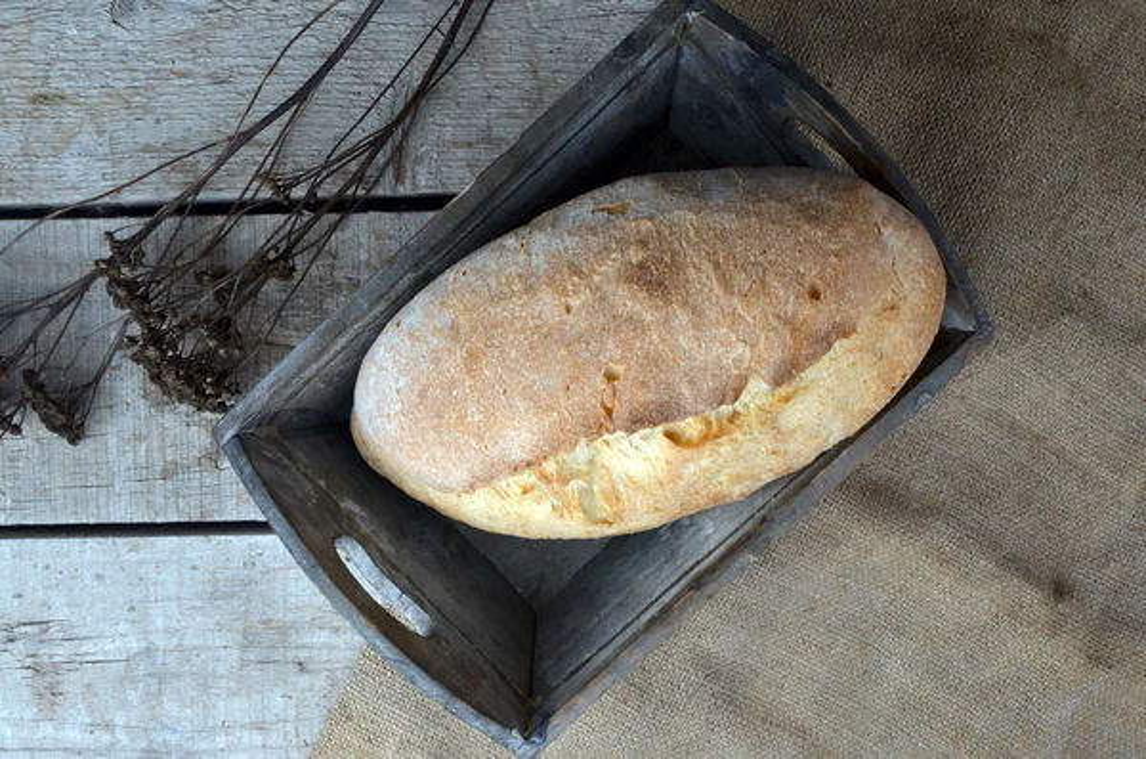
The surface at x=541, y=593 or the crusty bread loaf at x=650, y=352, farther from camera? Tell me briefly.

I'd go with the surface at x=541, y=593.

how much deeper in the frame is the surface at x=990, y=444 than the surface at x=732, y=425
Report lengths in mm. Tell me briefly.

166 mm behind.

How far back from the lens is the surface at x=862, y=515 (mm)? Tell me briefly.

Estimated at 870 mm.

Using depth, how far is the crusty bread loaf at x=650, y=352 from the surface at x=732, y=425 (mm)? Tell me briefly.

52 mm

